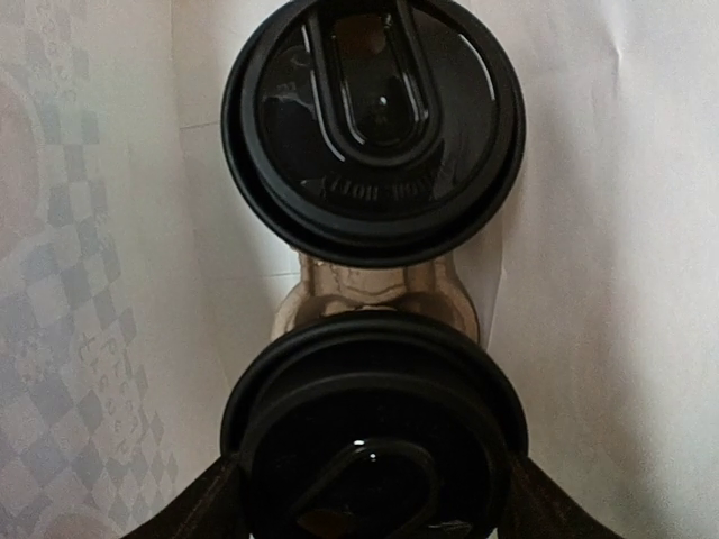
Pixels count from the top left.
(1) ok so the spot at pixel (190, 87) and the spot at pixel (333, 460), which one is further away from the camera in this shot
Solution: The spot at pixel (190, 87)
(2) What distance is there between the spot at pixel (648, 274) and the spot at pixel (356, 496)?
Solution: 0.155m
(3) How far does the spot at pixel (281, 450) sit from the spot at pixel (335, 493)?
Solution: 0.016m
